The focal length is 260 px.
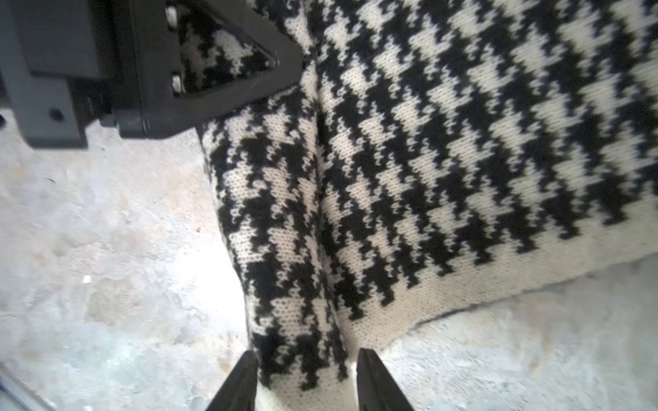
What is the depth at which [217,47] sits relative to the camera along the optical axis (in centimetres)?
12.6

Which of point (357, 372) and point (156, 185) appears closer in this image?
point (357, 372)

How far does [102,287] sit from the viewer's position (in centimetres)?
20.2

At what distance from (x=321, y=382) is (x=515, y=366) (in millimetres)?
120

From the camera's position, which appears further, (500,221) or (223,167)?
(500,221)

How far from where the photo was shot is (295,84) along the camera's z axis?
0.436 feet

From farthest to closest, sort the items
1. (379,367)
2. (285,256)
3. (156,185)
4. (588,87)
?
(156,185) → (588,87) → (285,256) → (379,367)

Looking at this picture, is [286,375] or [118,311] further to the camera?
[118,311]

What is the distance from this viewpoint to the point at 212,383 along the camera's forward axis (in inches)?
7.41

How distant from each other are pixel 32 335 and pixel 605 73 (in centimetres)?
45.6

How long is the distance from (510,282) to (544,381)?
56 millimetres

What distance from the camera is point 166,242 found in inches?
7.43

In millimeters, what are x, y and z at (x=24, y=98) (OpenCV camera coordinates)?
(-94, -31, 73)

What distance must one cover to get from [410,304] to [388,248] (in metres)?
0.03

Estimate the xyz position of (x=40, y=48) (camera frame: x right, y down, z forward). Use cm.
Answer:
(-8.2, -4.2, 6.8)

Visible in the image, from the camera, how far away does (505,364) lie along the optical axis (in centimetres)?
15.4

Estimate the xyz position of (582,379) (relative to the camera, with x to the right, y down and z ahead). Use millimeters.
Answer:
(135, 87, 149)

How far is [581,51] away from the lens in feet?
0.46

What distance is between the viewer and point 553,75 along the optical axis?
142 mm

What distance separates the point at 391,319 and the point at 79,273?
257 millimetres

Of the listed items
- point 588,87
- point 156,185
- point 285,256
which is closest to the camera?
point 285,256

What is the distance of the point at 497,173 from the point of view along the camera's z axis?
0.15 meters

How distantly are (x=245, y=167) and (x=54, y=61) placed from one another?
66mm
